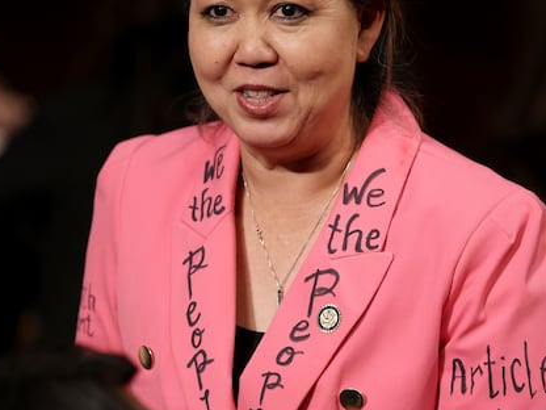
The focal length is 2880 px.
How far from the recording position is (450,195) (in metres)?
4.08

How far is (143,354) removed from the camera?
4.37 m

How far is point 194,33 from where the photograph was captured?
419cm

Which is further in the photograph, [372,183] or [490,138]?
[490,138]

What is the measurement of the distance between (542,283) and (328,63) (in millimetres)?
439

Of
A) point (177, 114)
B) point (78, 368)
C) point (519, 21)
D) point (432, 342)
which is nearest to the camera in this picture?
point (78, 368)

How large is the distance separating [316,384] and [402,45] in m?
0.59

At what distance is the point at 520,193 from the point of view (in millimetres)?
4051

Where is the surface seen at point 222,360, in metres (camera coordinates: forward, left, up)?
(4.25, 0.07, -0.23)

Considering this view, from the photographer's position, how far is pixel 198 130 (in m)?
4.71

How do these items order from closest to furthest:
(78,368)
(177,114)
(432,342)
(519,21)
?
(78,368) < (432,342) < (177,114) < (519,21)

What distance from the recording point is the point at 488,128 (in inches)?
274

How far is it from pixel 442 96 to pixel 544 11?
5380 millimetres

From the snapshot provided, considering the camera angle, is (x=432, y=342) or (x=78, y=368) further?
(x=432, y=342)

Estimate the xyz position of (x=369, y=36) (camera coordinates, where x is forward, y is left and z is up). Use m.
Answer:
(4.26, -0.14, 0.25)

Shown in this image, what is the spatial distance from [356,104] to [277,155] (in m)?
0.17

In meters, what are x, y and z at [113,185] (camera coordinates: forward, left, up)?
(4.63, 0.26, 0.03)

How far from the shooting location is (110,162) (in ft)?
15.4

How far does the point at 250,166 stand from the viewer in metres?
4.52

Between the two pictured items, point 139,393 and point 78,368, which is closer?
point 78,368

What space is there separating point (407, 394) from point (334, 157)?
1.67 feet

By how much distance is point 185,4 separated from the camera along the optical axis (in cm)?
445

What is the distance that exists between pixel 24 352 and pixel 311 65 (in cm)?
90
